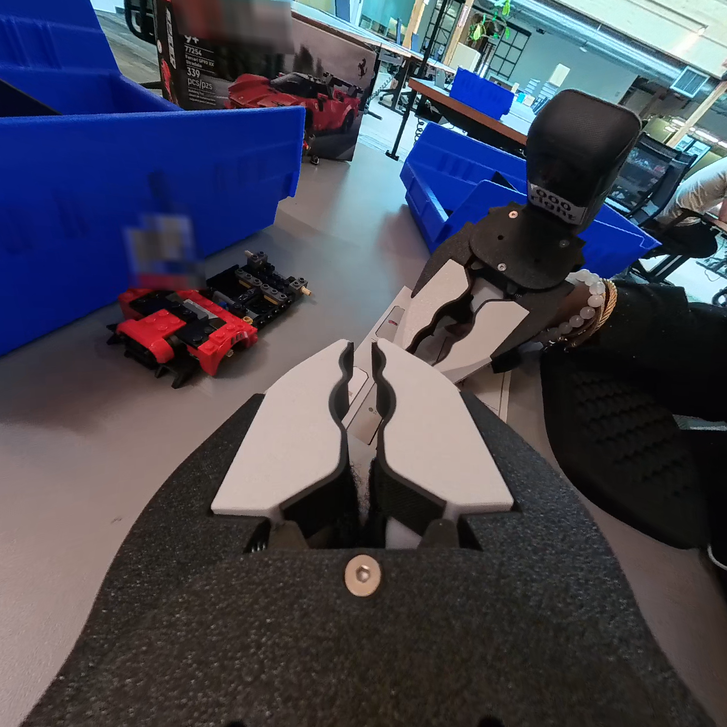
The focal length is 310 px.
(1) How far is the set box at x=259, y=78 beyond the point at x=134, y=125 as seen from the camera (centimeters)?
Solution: About 25.2 cm.
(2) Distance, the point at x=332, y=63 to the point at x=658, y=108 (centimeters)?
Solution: About 744.7 cm.
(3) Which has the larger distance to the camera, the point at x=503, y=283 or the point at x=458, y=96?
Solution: The point at x=458, y=96.
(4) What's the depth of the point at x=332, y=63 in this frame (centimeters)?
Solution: About 42.2 cm.
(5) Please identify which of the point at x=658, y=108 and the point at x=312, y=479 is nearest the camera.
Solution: The point at x=312, y=479.
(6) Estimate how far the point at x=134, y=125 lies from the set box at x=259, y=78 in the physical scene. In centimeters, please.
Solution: About 36.1 cm.
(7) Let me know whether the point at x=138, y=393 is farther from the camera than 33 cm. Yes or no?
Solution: No.
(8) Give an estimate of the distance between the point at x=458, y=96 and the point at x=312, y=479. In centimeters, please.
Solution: About 190.6 cm.
